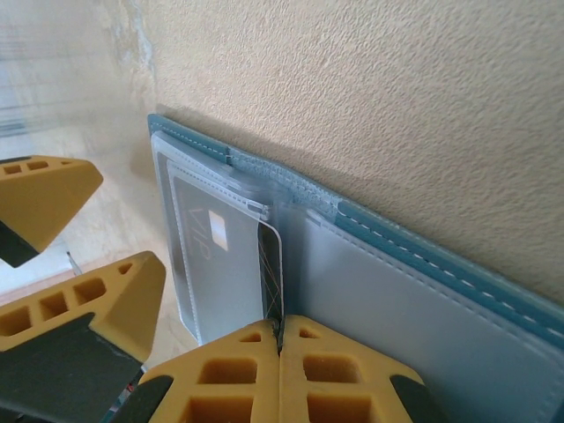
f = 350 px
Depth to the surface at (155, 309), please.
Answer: 143 mm.
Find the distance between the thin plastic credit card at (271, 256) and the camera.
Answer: 96 mm.
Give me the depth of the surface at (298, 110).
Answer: 82 mm.
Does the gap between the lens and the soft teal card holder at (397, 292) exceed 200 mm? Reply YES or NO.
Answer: NO.
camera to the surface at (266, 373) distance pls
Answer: 65 mm.
